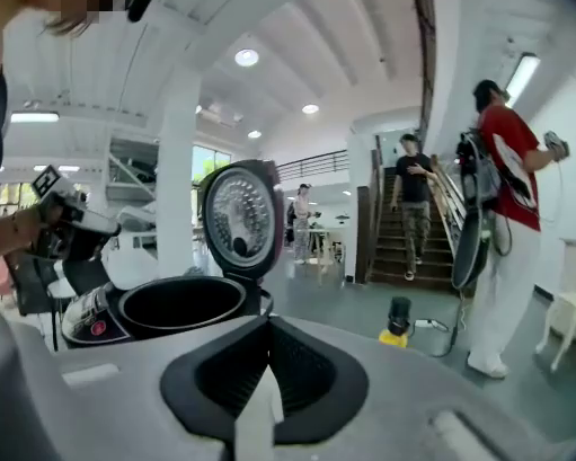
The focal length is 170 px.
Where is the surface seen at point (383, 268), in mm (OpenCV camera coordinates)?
(1385, 546, 2283)

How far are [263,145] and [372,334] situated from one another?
24.426 feet

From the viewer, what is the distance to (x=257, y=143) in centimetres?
692.2

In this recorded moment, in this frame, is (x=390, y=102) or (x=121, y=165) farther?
(x=390, y=102)

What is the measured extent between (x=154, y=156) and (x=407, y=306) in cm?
199.8

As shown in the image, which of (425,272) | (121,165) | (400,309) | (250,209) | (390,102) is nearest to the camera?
(400,309)

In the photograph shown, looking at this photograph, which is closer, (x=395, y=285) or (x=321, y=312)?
(x=321, y=312)

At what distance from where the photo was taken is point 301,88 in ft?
14.99

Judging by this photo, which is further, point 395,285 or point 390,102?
point 390,102

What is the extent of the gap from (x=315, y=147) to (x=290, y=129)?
1.28 metres

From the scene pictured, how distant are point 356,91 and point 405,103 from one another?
160.0 cm

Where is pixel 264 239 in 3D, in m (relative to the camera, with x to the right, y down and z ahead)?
(-0.049, 0.019, 0.352)

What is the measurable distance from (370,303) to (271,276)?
4.756 ft

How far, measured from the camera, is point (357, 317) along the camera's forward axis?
1419mm

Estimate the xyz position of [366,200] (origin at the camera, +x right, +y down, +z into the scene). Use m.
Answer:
(1.035, -0.395, 2.131)

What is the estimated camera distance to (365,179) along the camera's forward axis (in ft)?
8.16

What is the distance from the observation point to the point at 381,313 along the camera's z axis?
4.716ft

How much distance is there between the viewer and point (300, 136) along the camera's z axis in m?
6.06

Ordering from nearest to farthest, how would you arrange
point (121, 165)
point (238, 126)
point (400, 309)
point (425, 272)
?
point (400, 309) < point (121, 165) < point (425, 272) < point (238, 126)

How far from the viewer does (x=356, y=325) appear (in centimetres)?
130.2

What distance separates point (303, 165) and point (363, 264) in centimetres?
515.7

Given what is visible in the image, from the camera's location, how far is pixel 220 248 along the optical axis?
0.43 meters

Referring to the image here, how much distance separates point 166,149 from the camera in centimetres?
108.0
